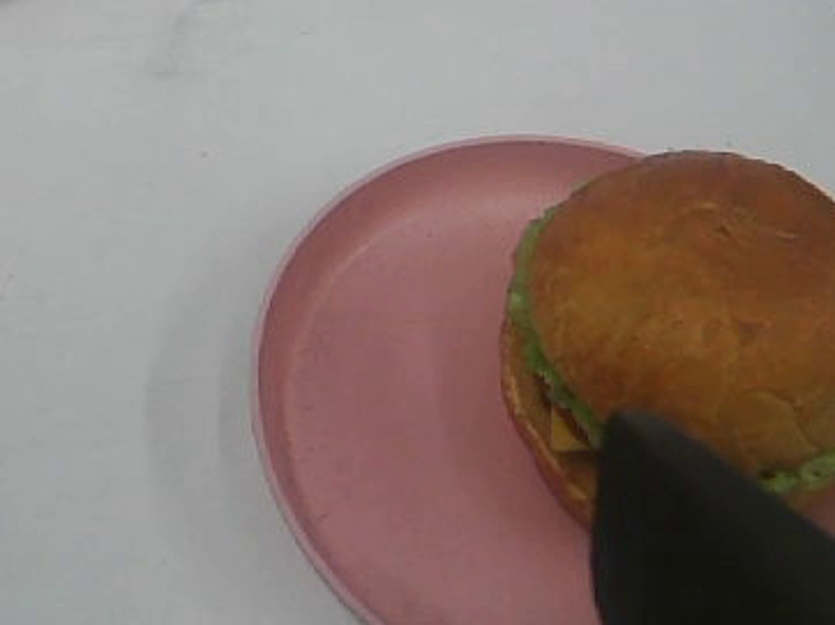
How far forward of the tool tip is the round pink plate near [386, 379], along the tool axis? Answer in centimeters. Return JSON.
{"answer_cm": 24.0}

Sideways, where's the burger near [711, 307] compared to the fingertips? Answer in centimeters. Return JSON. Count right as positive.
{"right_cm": 12.0}

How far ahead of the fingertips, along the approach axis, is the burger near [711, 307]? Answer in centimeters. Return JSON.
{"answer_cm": 16.4}

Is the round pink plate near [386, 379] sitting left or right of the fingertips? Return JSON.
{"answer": "right"}

